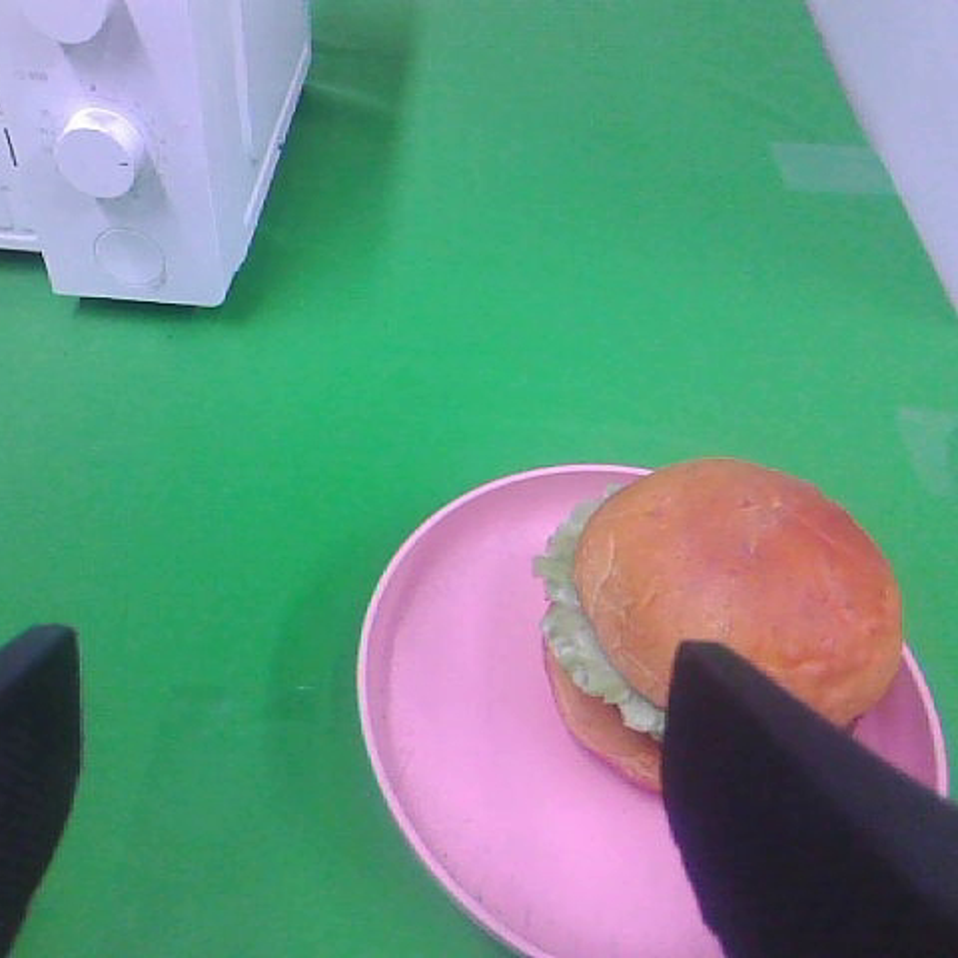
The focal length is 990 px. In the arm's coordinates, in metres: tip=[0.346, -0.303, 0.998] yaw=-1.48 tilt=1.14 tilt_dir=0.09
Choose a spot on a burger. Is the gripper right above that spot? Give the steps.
Burger: at (725, 611)
Spot straight below the gripper: below the image
Gap right in the image ≈ 0.112 m
Gap up in the image ≈ 0.117 m
Image right, in the arm's axes = (cos(yaw), sin(yaw)) = (cos(-1.48), sin(-1.48)) = (0.091, -0.996)
Image up, in the arm's axes = (-sin(yaw), cos(yaw)) = (0.996, 0.091)
Move = gap right × image right + gap up × image up = 0.112 × (0.091, -0.996) + 0.117 × (0.996, 0.091) = (0.127, -0.101) m
Goal = tip + move = (0.346, -0.303) + (0.127, -0.101) = (0.473, -0.404) m
Distance to move = √(0.127² + (-0.101)²) = 0.162 m
Lined up (within 0.02 m)? 0.162 ≥ 0.02, so no
